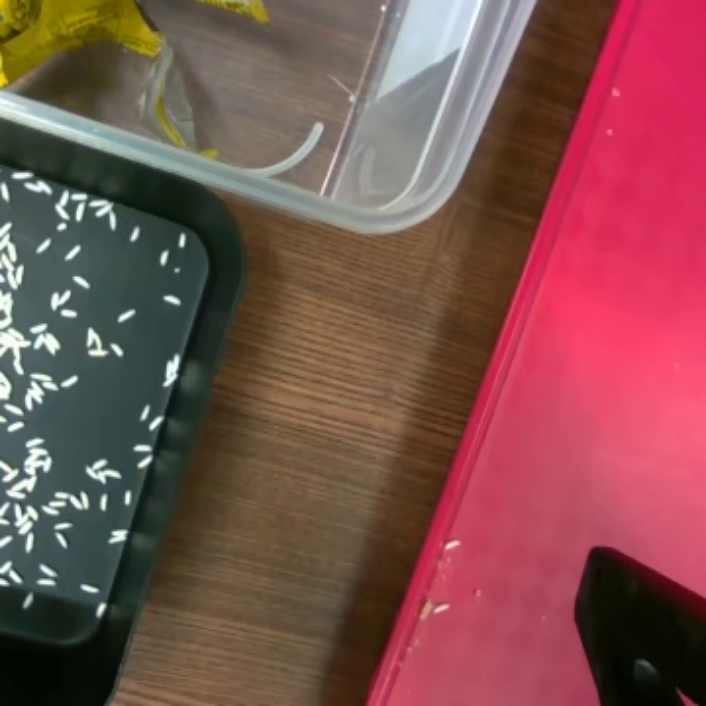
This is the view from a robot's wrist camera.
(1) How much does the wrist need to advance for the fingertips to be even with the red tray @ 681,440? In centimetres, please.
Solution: approximately 15.0 centimetres
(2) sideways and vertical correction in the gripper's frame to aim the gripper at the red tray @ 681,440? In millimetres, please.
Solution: right 169 millimetres and down 75 millimetres
